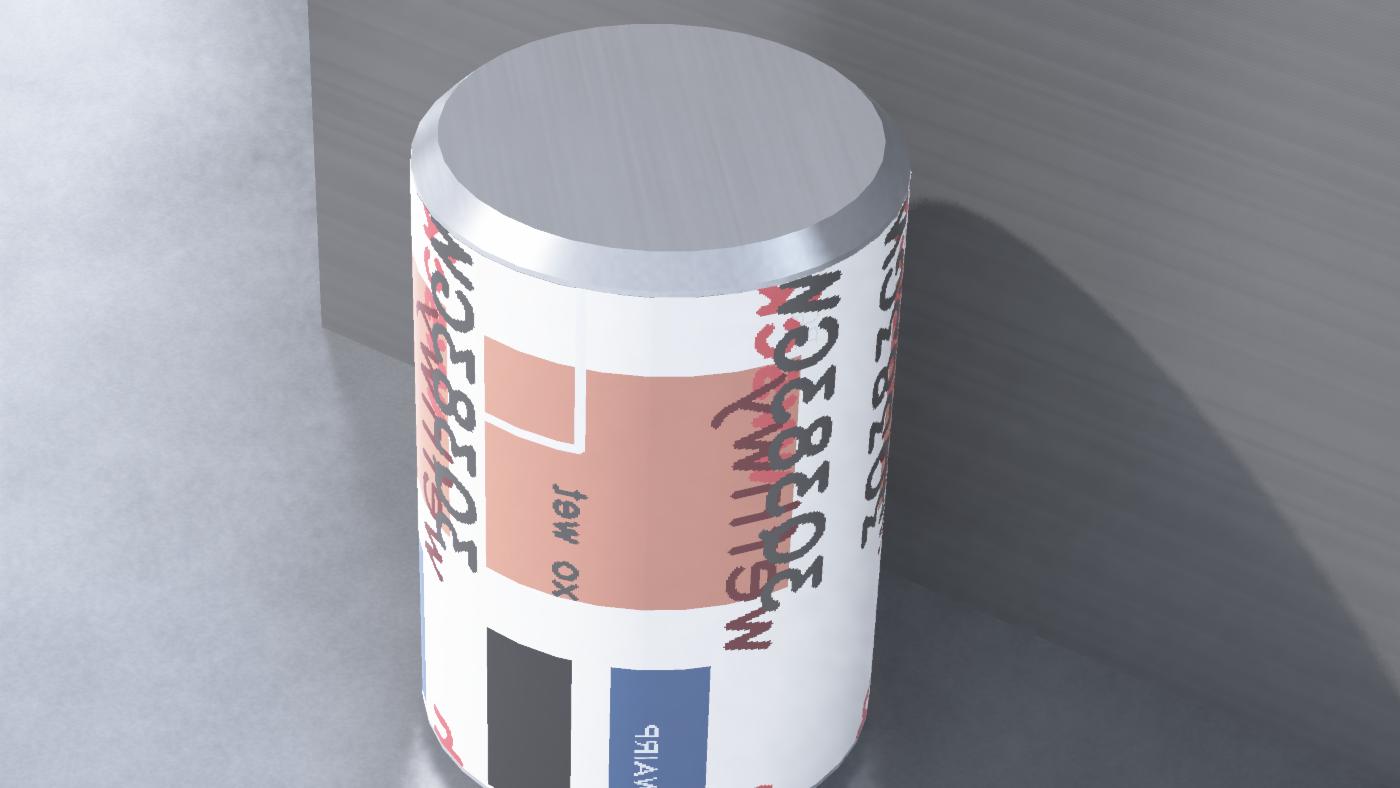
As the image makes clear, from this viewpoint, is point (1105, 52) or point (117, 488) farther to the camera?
point (117, 488)

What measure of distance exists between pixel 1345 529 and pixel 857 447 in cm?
8.3

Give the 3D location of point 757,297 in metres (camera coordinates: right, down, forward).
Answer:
(0.008, -0.013, 0.451)

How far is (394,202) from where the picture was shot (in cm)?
59.8

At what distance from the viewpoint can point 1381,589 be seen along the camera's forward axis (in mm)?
509

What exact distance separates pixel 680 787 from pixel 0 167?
0.248 meters

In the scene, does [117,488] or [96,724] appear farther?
[117,488]

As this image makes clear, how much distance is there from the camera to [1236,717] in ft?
1.768

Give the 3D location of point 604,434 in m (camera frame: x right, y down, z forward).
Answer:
(-0.014, 0.006, 0.462)

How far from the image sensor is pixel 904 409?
54.9 centimetres

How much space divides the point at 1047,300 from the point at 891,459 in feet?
0.166

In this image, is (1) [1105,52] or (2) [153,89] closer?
(1) [1105,52]

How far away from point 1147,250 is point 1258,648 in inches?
2.84

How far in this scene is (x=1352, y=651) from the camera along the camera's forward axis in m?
0.518

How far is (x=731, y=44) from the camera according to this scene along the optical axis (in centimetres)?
49.8

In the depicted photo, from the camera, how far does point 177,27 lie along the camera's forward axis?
2.373ft

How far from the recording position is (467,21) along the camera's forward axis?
56.5 cm
